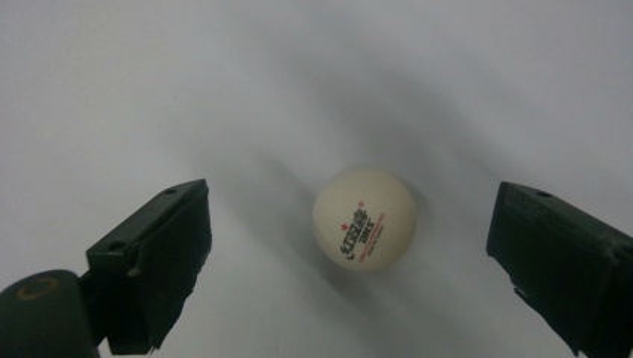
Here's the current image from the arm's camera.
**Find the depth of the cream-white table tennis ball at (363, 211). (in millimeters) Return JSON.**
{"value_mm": 108}

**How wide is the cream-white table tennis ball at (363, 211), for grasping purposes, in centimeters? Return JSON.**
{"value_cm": 3.7}

